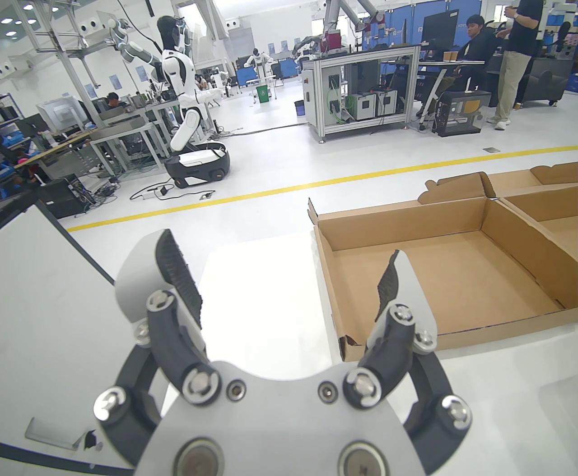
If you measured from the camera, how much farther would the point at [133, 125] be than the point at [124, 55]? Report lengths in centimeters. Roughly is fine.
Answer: about 50 centimetres
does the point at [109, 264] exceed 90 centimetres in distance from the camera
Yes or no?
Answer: yes
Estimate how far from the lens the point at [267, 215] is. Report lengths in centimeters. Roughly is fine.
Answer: about 188 centimetres
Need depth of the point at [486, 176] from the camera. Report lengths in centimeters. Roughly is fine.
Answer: about 38 centimetres
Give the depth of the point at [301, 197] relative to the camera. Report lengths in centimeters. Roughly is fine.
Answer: about 199 centimetres
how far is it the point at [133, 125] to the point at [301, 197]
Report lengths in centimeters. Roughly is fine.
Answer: about 266 centimetres
